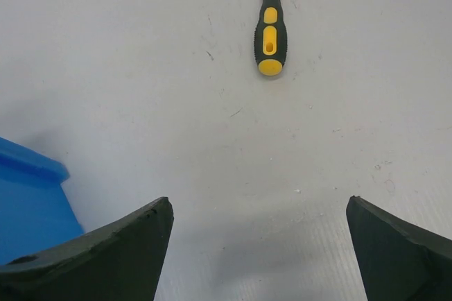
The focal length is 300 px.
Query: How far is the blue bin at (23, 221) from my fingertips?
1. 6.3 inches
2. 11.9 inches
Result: 1. 6.3 inches
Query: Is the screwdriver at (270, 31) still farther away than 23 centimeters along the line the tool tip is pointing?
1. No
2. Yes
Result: 1. No
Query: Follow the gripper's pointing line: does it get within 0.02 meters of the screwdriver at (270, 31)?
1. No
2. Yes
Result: 2. Yes
